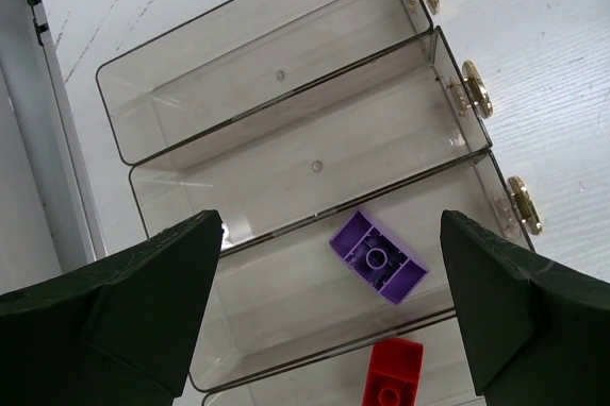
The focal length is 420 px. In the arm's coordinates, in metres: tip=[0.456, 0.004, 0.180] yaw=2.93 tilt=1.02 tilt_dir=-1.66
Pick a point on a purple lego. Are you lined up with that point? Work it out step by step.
Purple lego: pixel (391, 269)
Spot straight below the gripper: (372, 220)
Gap right in the image ≈ 0.010 m
Gap up in the image ≈ -0.032 m
Image right, in the arm's axes = (cos(yaw), sin(yaw)) = (cos(2.93), sin(2.93)) = (-0.978, 0.210)
Image up, in the arm's axes = (-sin(yaw), cos(yaw)) = (-0.210, -0.978)
Move = gap right × image right + gap up × image up = 0.010 × (-0.978, 0.210) + (-0.032) × (-0.210, -0.978) = (-0.003, 0.033) m
Goal = tip + move = (0.456, 0.004) + (-0.003, 0.033) = (0.453, 0.037) m
Length of the move = √((-0.003)² + 0.033²) = 0.033 m
Lined up (within 0.02 m)? 0.033 ≥ 0.02, so no
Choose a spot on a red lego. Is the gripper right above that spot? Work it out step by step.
Red lego: pixel (396, 361)
Spot straight below the gripper: (372, 220)
Gap right in the image ≈ 0.012 m
Gap up in the image ≈ -0.089 m
Image right, in the arm's axes = (cos(yaw), sin(yaw)) = (cos(2.93), sin(2.93)) = (-0.978, 0.210)
Image up, in the arm's axes = (-sin(yaw), cos(yaw)) = (-0.210, -0.978)
Move = gap right × image right + gap up × image up = 0.012 × (-0.978, 0.210) + (-0.089) × (-0.210, -0.978) = (0.007, 0.090) m
Goal = tip + move = (0.456, 0.004) + (0.007, 0.090) = (0.463, 0.094) m
Length of the move = √(0.007² + 0.090²) = 0.090 m
Lined up (within 0.02 m)? 0.090 ≥ 0.02, so no
